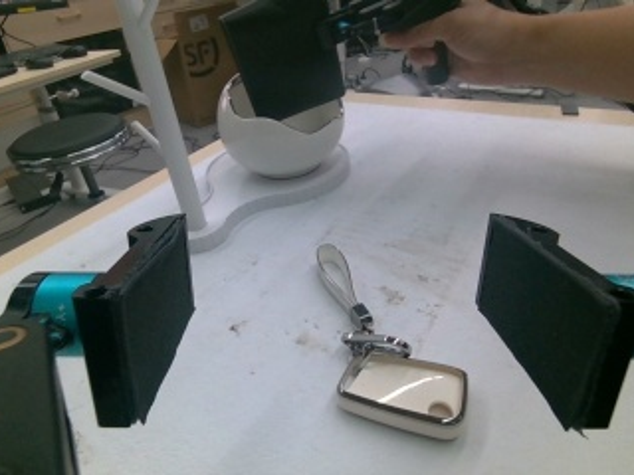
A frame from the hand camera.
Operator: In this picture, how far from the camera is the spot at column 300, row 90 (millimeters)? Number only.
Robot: 367
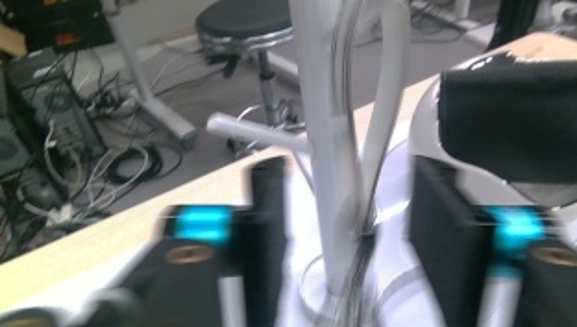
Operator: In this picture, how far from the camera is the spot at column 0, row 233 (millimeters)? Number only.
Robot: 1324
